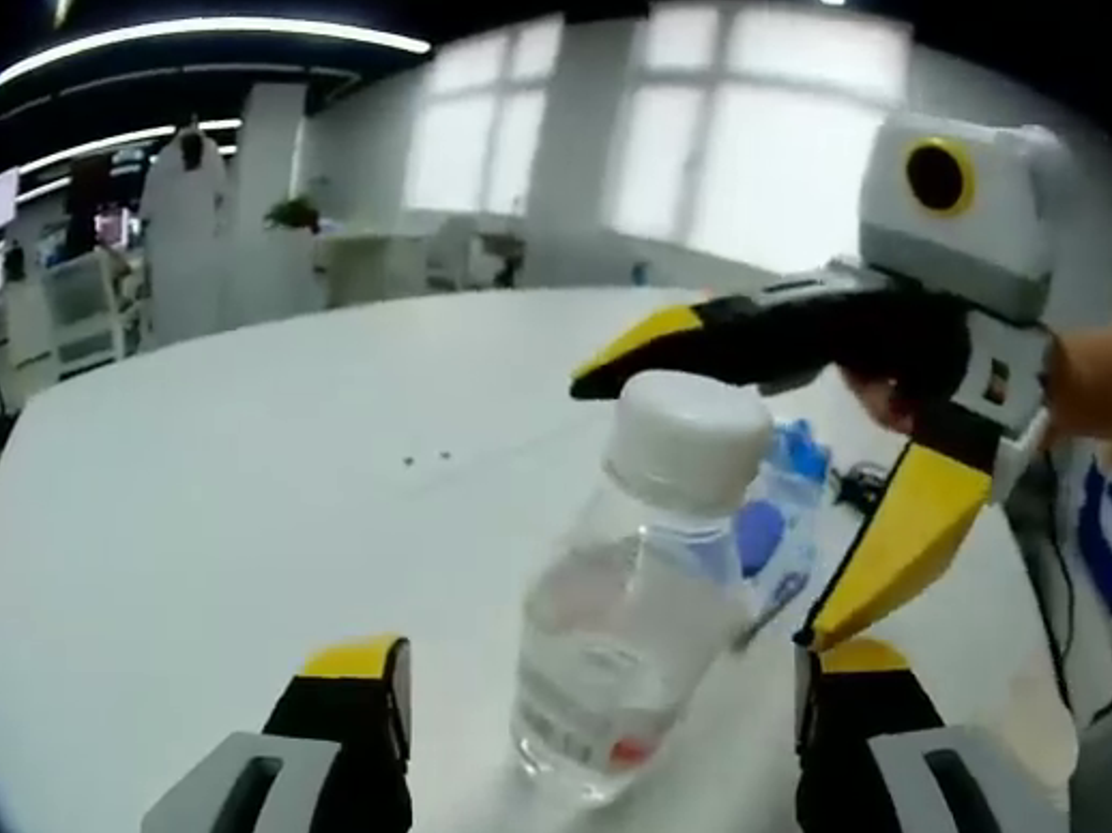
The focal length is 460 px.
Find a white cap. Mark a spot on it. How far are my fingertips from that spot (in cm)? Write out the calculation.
Where the fingertips would meet: at (582, 624), depth ≈ 12.4 cm
White cap: at (683, 434), depth ≈ 8.2 cm
Forward = object depth - fingertip depth = 8.2 - 12.4 = -4.2 cm
Right of the fingertips ≈ 1.9 cm
Down from the fingertips ≈ -5.3 cm
Straight-line distance = √(forward² + right² + down²) = √((-4.2)² + 1.9² + (-5.3)²) = 7.0 cm
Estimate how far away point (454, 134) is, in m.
3.09
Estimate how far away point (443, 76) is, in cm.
295.2
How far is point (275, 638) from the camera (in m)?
0.19
